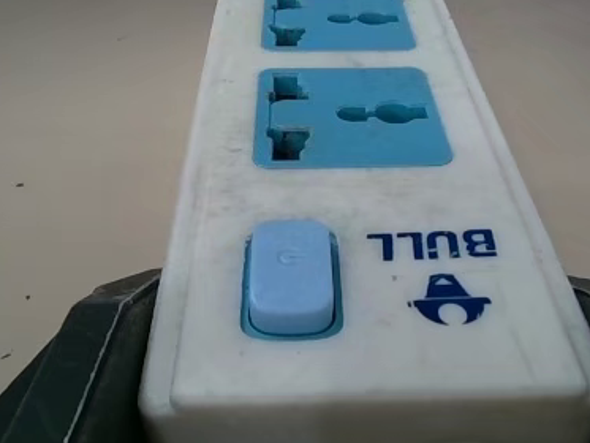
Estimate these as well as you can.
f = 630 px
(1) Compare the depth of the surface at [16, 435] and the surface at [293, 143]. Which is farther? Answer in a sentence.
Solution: The surface at [293, 143] is further.
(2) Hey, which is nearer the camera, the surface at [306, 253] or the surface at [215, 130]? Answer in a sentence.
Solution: That would be the surface at [306, 253].
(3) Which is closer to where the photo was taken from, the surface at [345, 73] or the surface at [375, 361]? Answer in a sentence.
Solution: The surface at [375, 361] is in front.
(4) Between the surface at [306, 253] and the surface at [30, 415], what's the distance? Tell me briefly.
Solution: 0.035 metres or so.
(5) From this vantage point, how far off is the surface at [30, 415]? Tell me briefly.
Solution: 0.061 metres.
